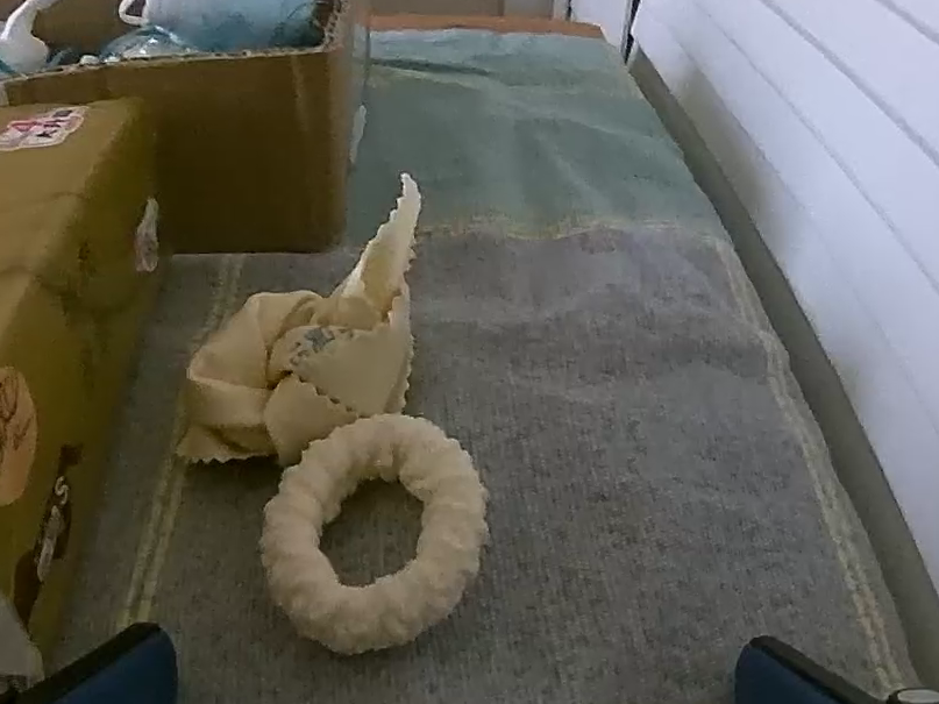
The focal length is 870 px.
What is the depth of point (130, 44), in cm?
23.6
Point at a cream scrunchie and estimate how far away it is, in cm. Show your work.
Location: (402, 448)
Opposite edges: (271, 590), (478, 477)
Size in pixels = sqrt((478 - 271)**2 + (590 - 477)**2) = 236 px
Real size ~ 4.2 cm
Depth = focal length * real size / size in pixels = 870 * 4.2 / 236 = 15.5 cm
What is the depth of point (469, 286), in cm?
22.6
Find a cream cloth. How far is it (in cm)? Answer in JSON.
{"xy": [298, 364], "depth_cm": 16.9}
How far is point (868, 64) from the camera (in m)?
0.199
